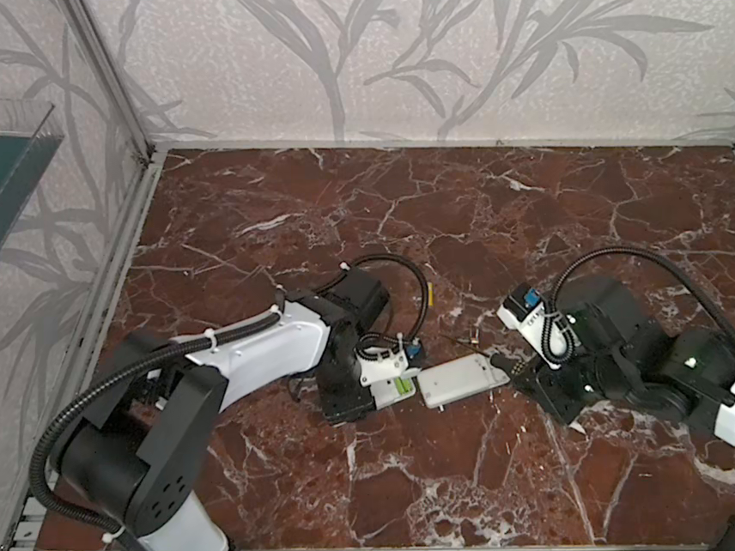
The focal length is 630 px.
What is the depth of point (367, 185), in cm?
119.0
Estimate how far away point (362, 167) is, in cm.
122.2
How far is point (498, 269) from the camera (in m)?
1.072
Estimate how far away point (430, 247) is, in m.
1.099
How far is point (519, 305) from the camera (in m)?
0.691
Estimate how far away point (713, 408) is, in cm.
52.1
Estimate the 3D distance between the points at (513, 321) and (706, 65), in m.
0.728
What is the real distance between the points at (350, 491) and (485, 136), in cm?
71.6
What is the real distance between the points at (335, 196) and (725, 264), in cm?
69.5
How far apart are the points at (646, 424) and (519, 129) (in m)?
0.608
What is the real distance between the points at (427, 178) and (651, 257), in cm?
60.2
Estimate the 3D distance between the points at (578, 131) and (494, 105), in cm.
18.8
